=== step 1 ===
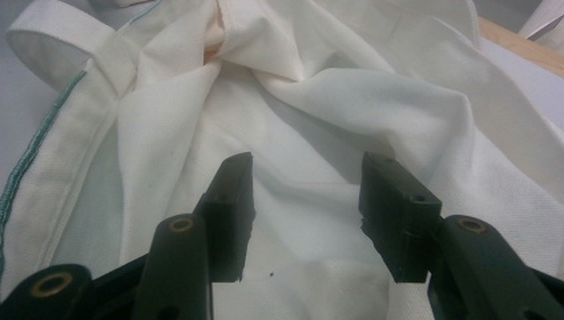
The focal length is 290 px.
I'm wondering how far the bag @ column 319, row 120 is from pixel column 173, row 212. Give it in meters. 0.120
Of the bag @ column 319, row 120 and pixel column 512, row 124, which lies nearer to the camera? pixel column 512, row 124
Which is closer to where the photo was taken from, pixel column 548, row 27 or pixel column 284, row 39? pixel column 284, row 39
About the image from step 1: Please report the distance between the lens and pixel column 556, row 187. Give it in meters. 0.123
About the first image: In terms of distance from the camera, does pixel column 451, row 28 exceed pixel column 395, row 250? yes
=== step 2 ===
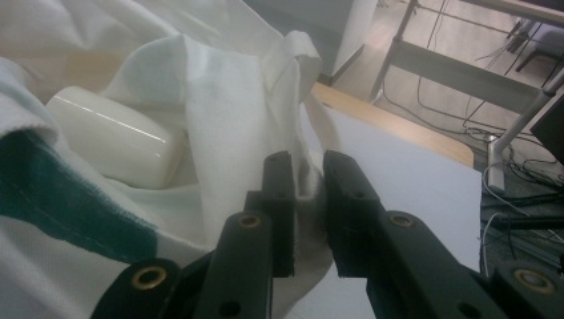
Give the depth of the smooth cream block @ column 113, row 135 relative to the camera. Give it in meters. 0.201
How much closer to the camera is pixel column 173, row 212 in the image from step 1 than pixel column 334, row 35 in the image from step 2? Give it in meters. 1.499
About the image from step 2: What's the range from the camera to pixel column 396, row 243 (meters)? 0.061
